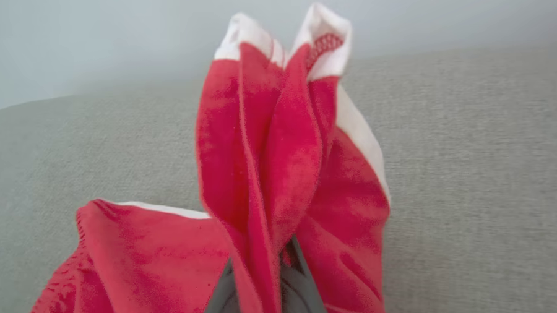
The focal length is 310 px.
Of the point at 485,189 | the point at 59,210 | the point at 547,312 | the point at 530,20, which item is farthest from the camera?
the point at 530,20

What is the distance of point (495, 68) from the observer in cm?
23.0

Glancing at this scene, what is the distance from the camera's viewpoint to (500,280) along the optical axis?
14.6 cm

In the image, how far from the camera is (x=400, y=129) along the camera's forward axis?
21.5 centimetres

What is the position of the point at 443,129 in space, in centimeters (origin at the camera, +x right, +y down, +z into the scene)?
(10.9, -1.8, 20.7)

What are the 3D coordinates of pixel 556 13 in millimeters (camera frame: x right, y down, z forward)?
(291, -150, 327)

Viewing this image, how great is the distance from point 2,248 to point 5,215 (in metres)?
0.041

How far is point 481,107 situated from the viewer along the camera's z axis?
0.692ft

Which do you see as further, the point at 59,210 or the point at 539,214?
the point at 59,210

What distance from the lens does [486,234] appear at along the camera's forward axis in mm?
159

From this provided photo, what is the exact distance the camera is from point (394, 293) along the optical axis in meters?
0.153

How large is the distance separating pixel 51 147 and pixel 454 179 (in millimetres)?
383

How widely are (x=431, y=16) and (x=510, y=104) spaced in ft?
0.626

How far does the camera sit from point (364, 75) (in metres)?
0.262

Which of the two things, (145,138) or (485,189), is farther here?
(145,138)

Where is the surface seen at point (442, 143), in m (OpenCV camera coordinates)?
(0.105, -0.008, 0.200)

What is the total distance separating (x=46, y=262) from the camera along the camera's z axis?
0.228 m

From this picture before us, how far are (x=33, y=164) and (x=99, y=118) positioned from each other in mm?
87

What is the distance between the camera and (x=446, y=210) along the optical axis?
172 mm

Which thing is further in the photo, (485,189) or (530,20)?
(530,20)

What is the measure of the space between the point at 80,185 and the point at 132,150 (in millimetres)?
56

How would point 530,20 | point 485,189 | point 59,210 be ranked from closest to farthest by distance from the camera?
1. point 485,189
2. point 59,210
3. point 530,20

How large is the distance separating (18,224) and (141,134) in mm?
142
